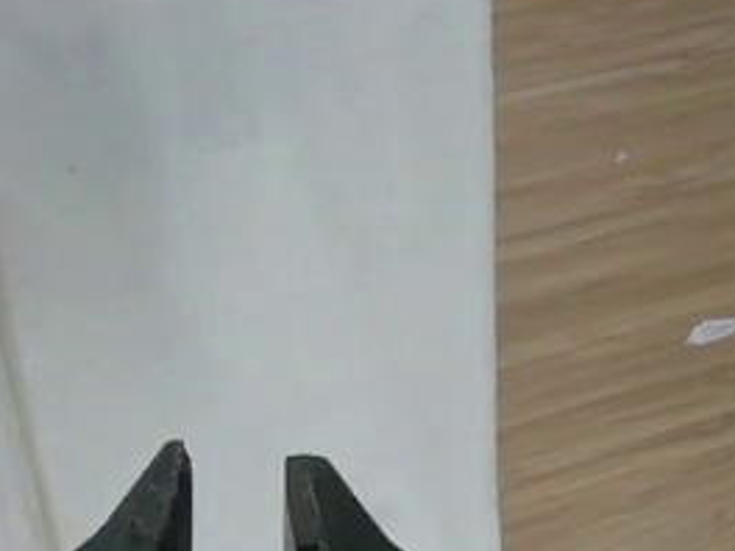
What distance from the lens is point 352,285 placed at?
0.777 ft

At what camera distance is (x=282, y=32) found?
0.209m

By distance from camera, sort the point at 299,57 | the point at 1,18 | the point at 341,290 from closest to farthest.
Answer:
the point at 1,18, the point at 299,57, the point at 341,290

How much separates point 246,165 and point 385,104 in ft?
0.102

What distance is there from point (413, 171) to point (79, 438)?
90 millimetres

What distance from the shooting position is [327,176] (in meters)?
0.225

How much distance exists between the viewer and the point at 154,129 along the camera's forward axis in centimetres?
20.6

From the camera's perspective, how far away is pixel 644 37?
244 millimetres

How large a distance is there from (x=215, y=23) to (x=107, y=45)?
0.068ft

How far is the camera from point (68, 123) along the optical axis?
19.9 cm

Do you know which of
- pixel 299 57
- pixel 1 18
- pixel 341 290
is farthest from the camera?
pixel 341 290

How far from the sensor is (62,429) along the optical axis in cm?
22.1

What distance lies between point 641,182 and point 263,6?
102 mm

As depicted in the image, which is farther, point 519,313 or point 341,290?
point 519,313

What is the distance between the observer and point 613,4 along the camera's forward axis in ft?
0.779

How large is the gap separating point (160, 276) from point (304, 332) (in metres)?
0.036

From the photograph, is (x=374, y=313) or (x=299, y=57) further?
(x=374, y=313)

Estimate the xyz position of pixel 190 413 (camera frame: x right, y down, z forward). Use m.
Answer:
(-0.038, 0.030, 0.232)

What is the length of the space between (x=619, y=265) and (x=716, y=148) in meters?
0.035

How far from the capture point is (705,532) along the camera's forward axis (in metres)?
0.317

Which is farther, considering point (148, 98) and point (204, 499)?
point (204, 499)

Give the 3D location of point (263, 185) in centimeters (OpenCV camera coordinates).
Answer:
(-2.1, -1.8, 22.0)

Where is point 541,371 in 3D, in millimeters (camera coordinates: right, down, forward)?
(42, 23, 268)
